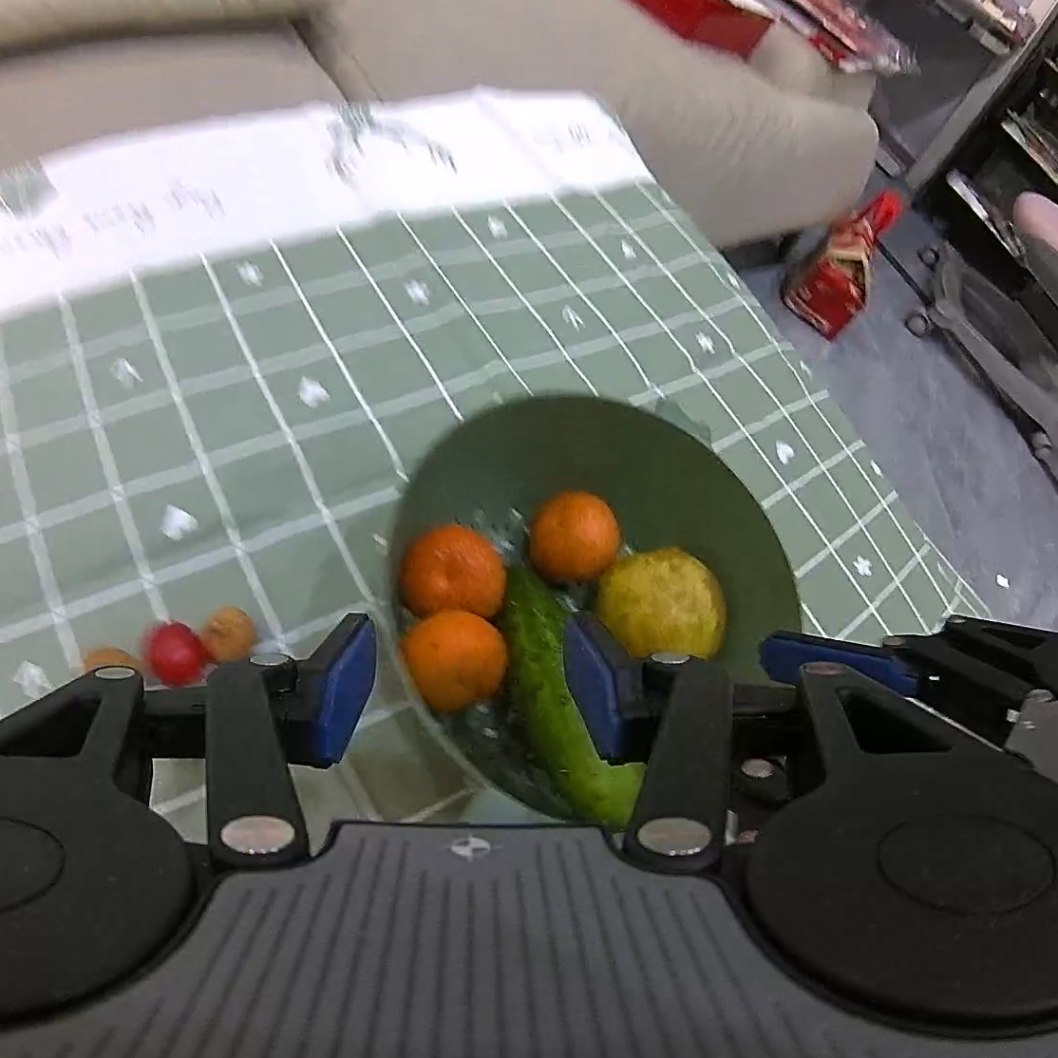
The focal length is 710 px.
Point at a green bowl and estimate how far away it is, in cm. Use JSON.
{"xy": [515, 454], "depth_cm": 33.6}
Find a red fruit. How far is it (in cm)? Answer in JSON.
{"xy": [172, 651], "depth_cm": 27.4}
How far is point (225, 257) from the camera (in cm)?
42.0
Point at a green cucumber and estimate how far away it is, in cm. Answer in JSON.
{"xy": [599, 788], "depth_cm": 22.5}
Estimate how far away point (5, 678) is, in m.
0.258
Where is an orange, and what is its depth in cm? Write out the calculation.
Pixel: (457, 655)
Endpoints: (412, 678), (501, 637)
Apparent size = sqrt((501 - 412)^2 + (678 - 637)^2) = 98 px
Real size ≈ 4.0 cm
Distance = focal length * real size / apparent size = 710 * 4.0 / 98 = 29.0 cm
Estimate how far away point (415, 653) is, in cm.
27.2
